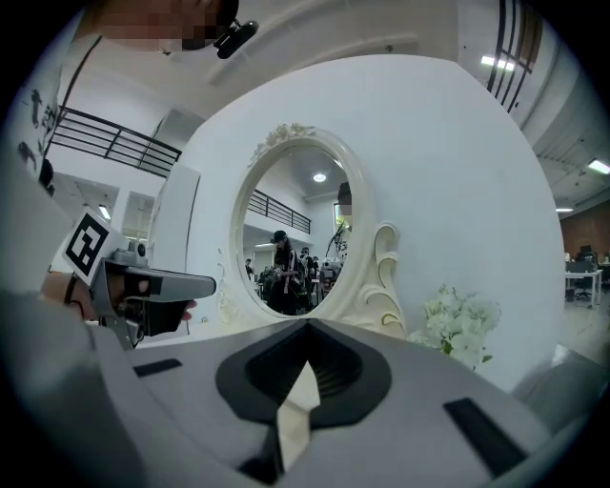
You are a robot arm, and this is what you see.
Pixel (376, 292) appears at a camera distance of 25.6 centimeters.
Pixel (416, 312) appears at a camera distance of 23.1 centimeters.
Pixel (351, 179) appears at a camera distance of 30.8 centimeters.
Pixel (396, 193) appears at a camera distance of 28.2 centimeters.
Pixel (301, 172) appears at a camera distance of 43.1 centimeters.
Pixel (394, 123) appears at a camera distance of 29.5 centimeters.
